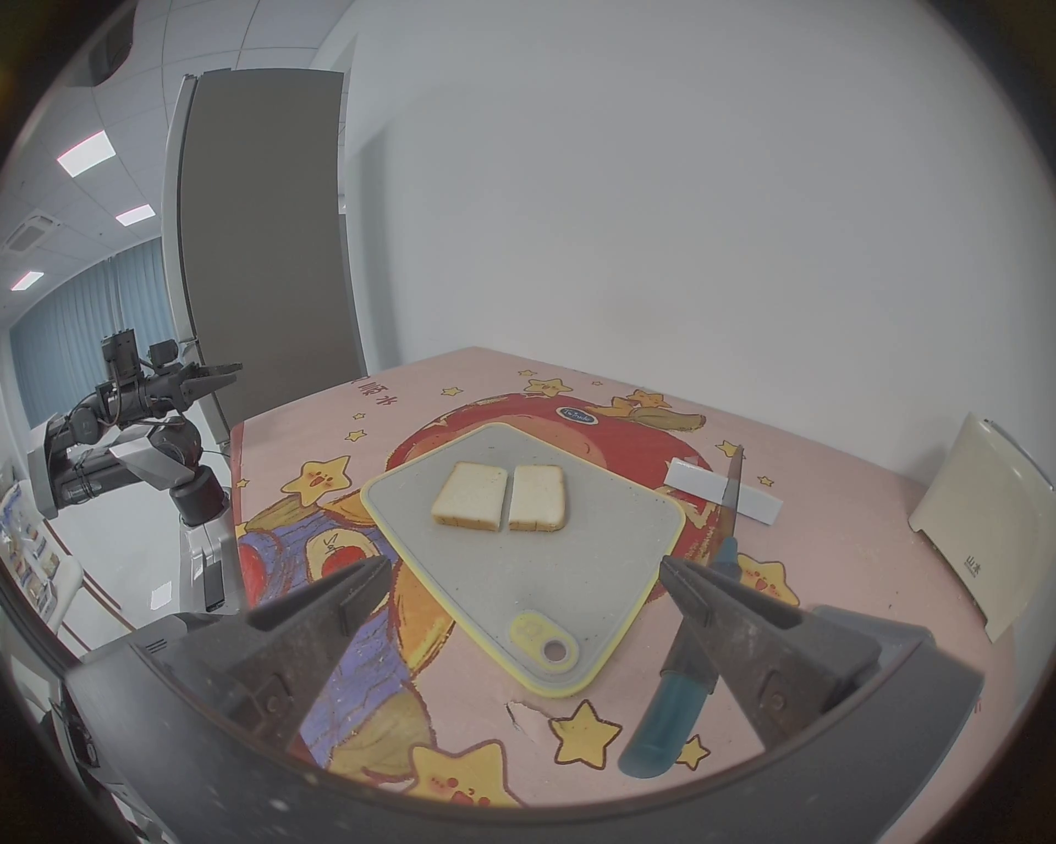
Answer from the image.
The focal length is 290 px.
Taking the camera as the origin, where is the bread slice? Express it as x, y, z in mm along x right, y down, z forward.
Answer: (-48, 66, 242)
